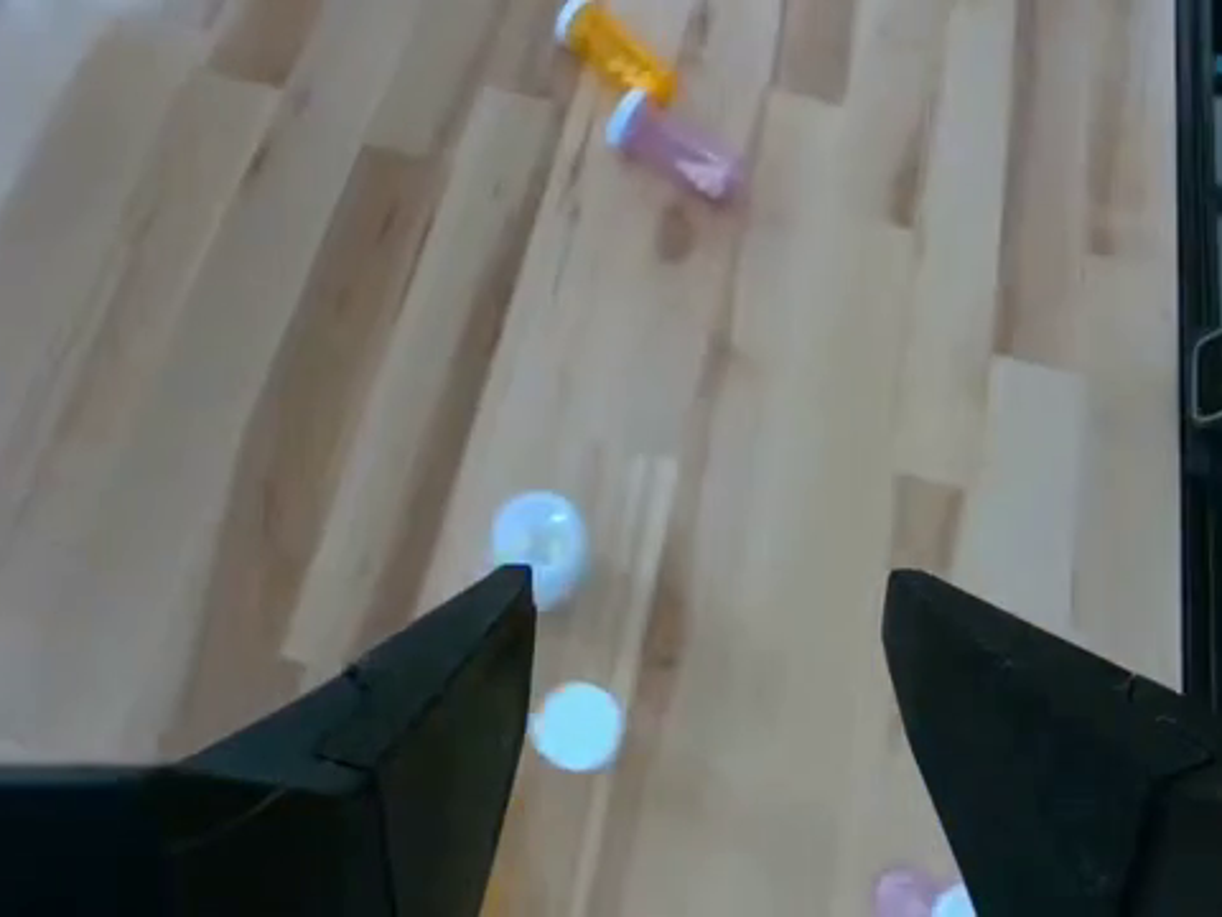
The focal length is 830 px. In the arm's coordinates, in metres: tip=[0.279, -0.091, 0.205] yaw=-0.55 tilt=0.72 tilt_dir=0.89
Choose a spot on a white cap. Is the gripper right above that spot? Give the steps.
White cap: at (576, 724)
Spot straight below the gripper: (615, 718)
Error right in the image ~ -0.017 m
Error up in the image ~ -0.005 m
Image right, in the arm's axes = (cos(yaw), sin(yaw)) = (cos(-0.55), sin(-0.55)) = (0.853, -0.523)
Image up, in the arm's axes = (-sin(yaw), cos(yaw)) = (0.523, 0.853)
Move = error right * image right + error up * image up = -0.017 * (0.853, -0.523) + (-0.005) * (0.523, 0.853) = (-0.017, 0.005) m
New position = tip + move = (0.279, -0.091) + (-0.017, 0.005) = (0.262, -0.086) m
Distance to move = sqrt((-0.017)**2 + 0.005**2) = 0.018 m
Lined up (within 0.02 m)? 0.018 < 0.02, so yes
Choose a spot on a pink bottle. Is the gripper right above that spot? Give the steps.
Pink bottle: at (650, 136)
Spot straight below the gripper: (615, 718)
Error right in the image ~ 0.012 m
Error up in the image ~ 0.264 m
Image right, in the arm's axes = (cos(yaw), sin(yaw)) = (cos(-0.55), sin(-0.55)) = (0.853, -0.523)
Image up, in the arm's axes = (-sin(yaw), cos(yaw)) = (0.523, 0.853)
Move = error right * image right + error up * image up = 0.012 * (0.853, -0.523) + 0.264 * (0.523, 0.853) = (0.148, 0.219) m
New position = tip + move = (0.279, -0.091) + (0.148, 0.219) = (0.427, 0.128) m
Distance to move = sqrt(0.148**2 + 0.219**2) = 0.264 m
Lined up (within 0.02 m)? 0.264 >= 0.02, so no
